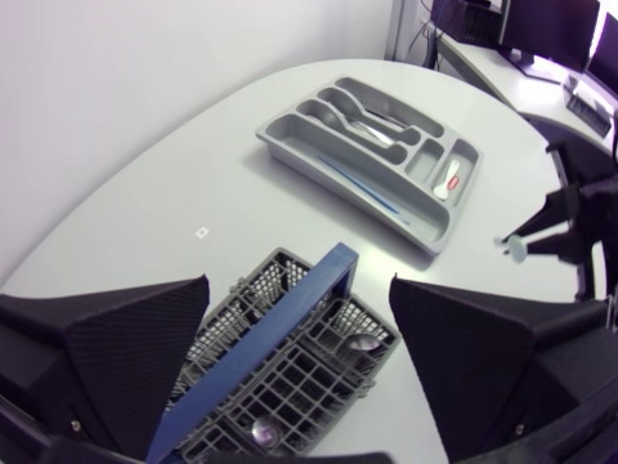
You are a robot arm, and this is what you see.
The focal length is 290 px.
The depth of the point at [496, 145] is 57.2 centimeters.
Between the point at [290, 80] and the point at [449, 346], the nearer to the camera turns out to be the point at [449, 346].
From the lens, the point at [65, 108] is about 33.5 centimeters away.
